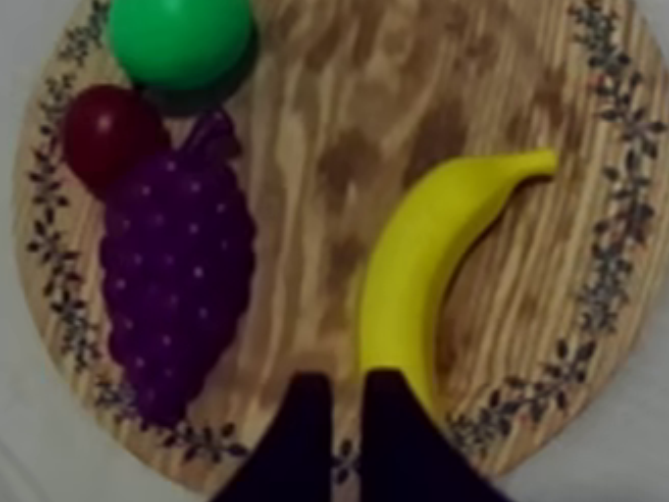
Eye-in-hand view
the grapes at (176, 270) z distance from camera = 329 millimetres
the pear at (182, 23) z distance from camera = 355 millimetres
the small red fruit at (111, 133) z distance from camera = 362 millimetres
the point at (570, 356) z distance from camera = 324 millimetres
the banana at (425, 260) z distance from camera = 324 millimetres
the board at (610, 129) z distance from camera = 336 millimetres
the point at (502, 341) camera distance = 336 millimetres
